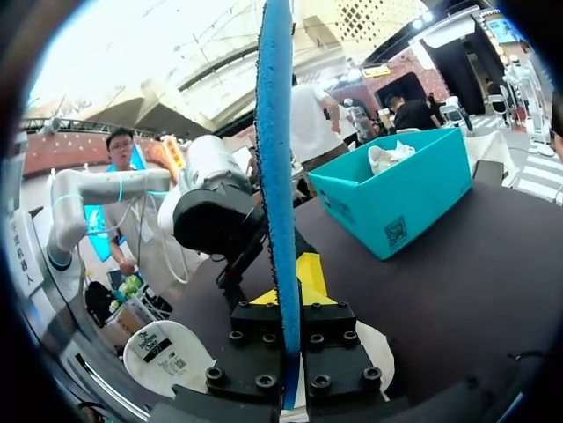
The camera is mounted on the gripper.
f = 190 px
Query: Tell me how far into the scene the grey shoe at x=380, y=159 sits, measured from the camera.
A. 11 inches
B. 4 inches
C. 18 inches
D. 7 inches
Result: C
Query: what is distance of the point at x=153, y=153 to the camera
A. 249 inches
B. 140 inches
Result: B
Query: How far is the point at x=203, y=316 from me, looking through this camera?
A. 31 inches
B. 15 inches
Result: B
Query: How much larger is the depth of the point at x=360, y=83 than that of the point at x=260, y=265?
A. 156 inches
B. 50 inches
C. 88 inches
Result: A
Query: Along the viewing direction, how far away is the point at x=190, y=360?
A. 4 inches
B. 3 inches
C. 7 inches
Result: A
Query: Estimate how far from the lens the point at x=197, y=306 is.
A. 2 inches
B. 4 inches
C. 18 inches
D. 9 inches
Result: C
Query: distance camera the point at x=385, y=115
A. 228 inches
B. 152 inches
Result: B
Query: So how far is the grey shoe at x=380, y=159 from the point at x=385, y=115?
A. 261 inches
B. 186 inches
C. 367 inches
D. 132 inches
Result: B
